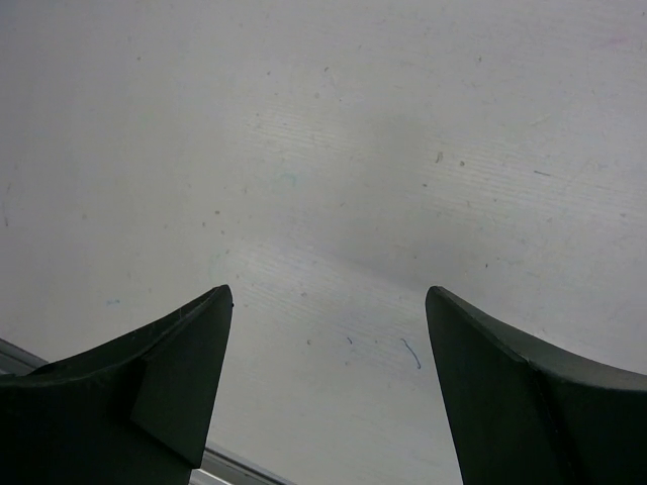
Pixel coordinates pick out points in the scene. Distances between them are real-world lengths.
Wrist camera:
Point (613,47) and point (34,61) sit about 0.45 m from each other.
From point (110,169) to point (497,139) it is 0.31 m.
Point (613,47) and point (173,276) differ in depth, and the closer of them is point (613,47).
From where the picture was taken, point (497,139) is about 0.25 m away.
The segment joining point (173,276) and point (14,308) has a length of 0.19 m.
The depth of point (34,61) is 0.35 m.
